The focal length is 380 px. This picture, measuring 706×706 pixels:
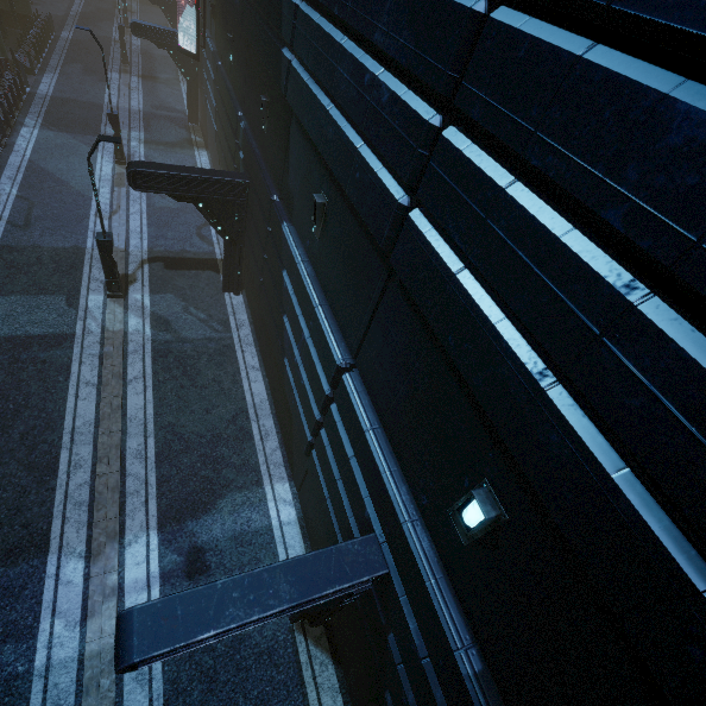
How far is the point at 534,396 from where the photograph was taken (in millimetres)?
3197

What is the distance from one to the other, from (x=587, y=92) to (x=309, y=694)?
36.5 ft

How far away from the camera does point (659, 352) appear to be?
7.73 feet

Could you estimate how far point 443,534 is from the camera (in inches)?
190

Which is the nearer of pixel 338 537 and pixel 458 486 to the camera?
pixel 458 486

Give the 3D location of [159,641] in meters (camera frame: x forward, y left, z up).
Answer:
(4.48, 2.30, -3.43)

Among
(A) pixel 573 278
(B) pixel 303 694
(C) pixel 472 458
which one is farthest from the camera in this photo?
(B) pixel 303 694

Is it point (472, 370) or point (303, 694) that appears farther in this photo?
point (303, 694)

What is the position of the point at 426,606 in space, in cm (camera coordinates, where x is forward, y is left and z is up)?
(492, -94, -329)

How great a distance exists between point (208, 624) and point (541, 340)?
5.08 meters

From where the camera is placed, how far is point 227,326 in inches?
582

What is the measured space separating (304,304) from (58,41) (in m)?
38.8

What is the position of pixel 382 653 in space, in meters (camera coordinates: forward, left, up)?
(6.22, -0.47, -4.93)

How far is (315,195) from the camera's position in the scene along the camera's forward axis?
24.6 ft

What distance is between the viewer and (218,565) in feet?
30.8

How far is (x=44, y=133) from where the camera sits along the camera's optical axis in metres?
20.4

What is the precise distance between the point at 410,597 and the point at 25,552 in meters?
8.93

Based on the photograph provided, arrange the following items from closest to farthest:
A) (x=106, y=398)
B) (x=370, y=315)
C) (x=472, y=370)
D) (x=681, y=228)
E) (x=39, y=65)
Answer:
(x=681, y=228)
(x=472, y=370)
(x=370, y=315)
(x=106, y=398)
(x=39, y=65)

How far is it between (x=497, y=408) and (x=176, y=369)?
11.8 metres

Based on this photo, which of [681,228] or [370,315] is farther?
[370,315]

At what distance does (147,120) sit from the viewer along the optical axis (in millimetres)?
24852

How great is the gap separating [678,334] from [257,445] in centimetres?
1114

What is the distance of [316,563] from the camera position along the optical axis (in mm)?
5507
